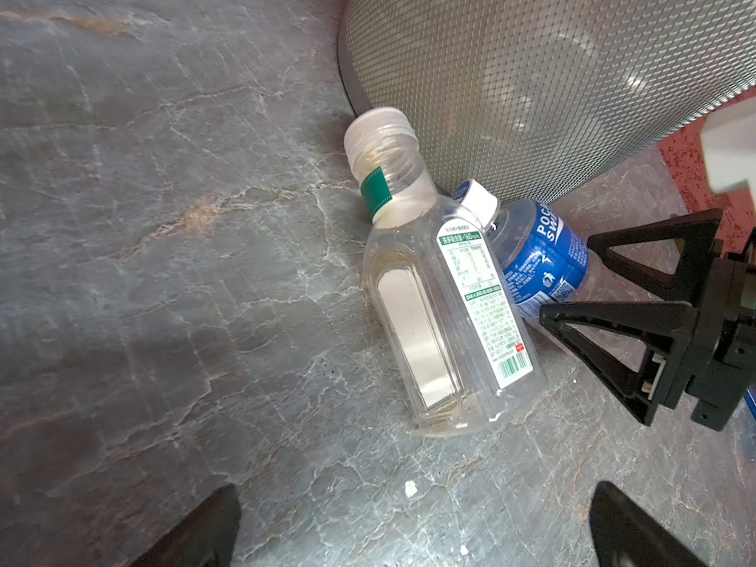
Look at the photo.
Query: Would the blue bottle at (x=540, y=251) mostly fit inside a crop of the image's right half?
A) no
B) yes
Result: B
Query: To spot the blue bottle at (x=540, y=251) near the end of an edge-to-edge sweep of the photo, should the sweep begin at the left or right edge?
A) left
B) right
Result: A
